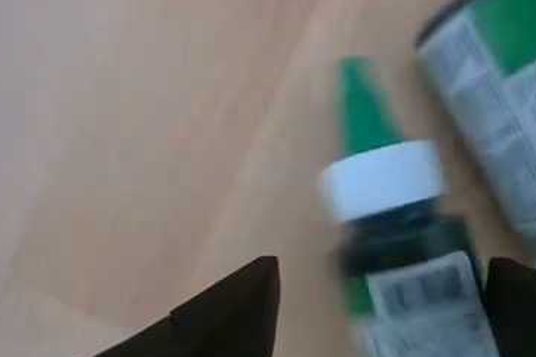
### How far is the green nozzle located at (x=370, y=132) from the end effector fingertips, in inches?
1.4

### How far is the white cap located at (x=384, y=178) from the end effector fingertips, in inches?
0.9

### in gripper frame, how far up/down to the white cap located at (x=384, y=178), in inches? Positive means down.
-0.8

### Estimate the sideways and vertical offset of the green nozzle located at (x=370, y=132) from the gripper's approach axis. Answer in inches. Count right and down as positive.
-0.1, -1.2

